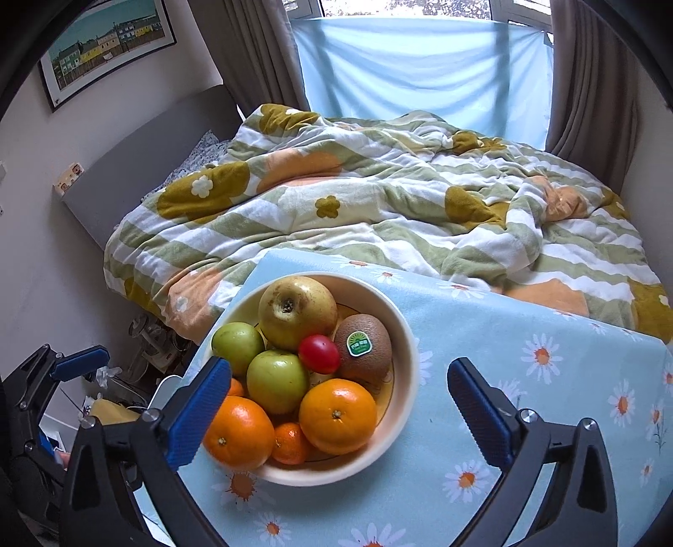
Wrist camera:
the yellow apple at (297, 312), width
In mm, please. 70 millimeters
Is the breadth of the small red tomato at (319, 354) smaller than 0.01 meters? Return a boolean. False
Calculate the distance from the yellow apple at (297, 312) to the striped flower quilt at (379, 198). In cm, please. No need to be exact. 49 centimeters
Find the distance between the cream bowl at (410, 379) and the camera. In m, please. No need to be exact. 0.18 meters
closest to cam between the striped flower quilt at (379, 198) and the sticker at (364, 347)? The sticker
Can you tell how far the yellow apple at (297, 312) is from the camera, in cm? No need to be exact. 21 centimeters
